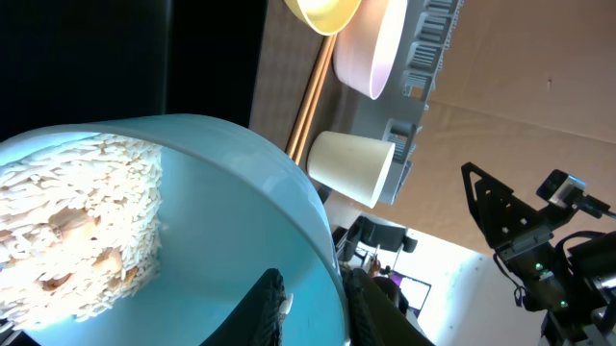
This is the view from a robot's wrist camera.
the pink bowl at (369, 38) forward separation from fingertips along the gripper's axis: 239 mm
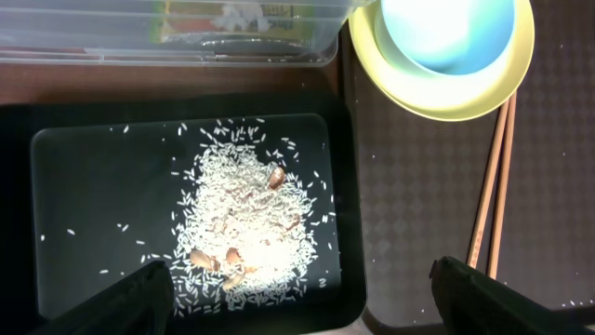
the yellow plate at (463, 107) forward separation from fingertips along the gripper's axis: 212 mm
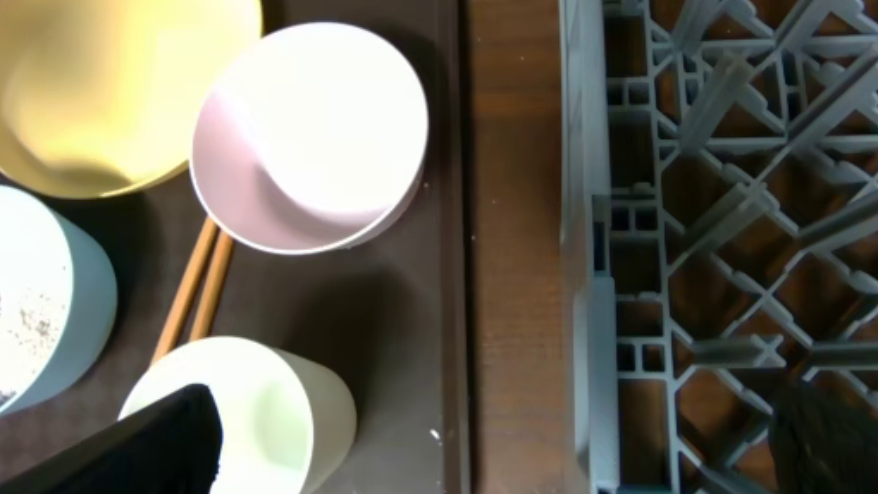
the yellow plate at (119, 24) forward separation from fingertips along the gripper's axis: 294 mm
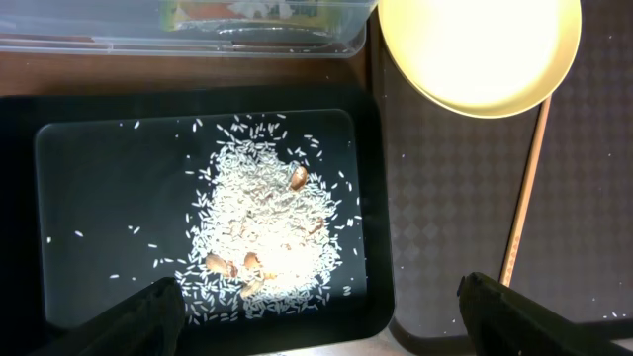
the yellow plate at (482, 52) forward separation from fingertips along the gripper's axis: 238 mm
